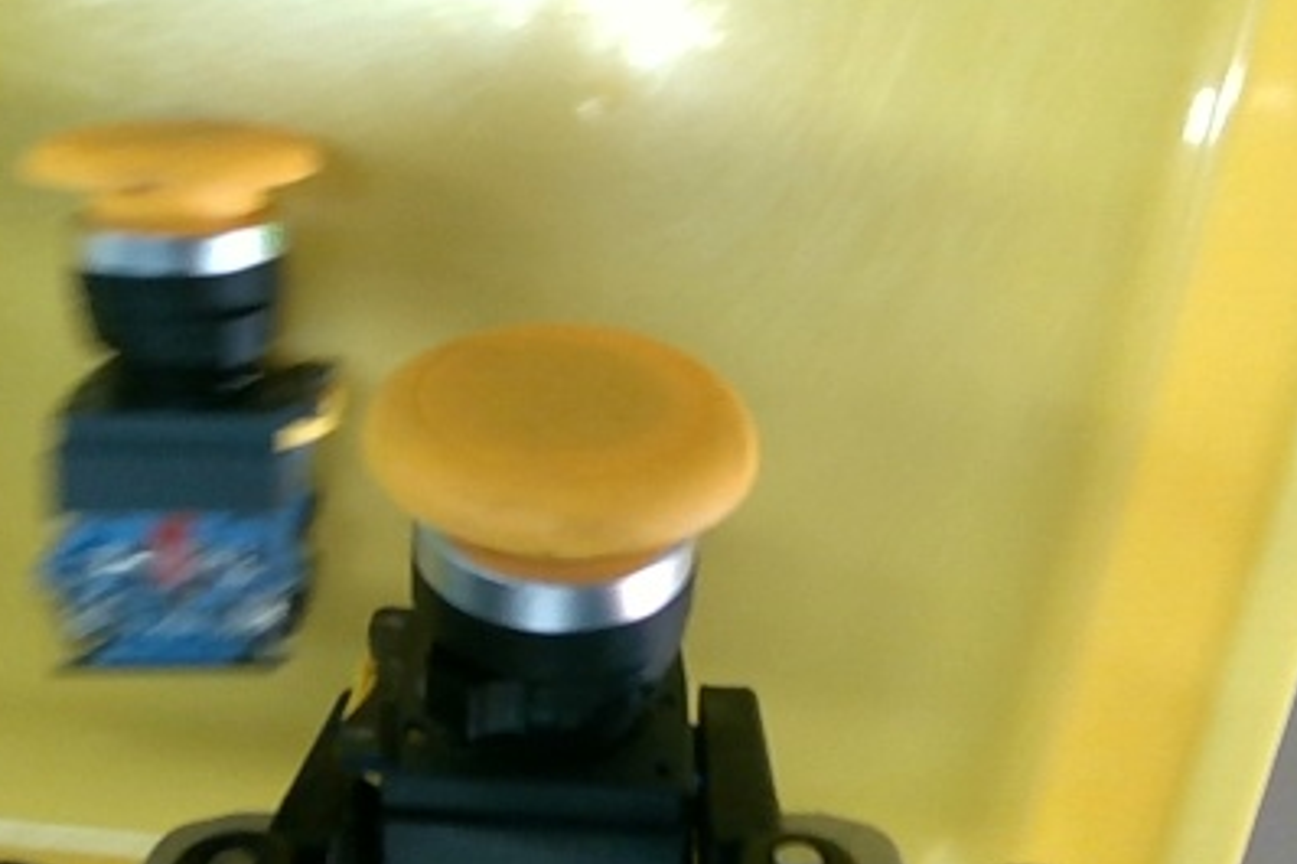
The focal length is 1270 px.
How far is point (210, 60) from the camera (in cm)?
19.3
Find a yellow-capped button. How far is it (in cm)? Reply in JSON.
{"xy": [568, 451], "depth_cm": 12.9}
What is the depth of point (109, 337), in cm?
17.8
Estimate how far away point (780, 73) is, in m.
0.21
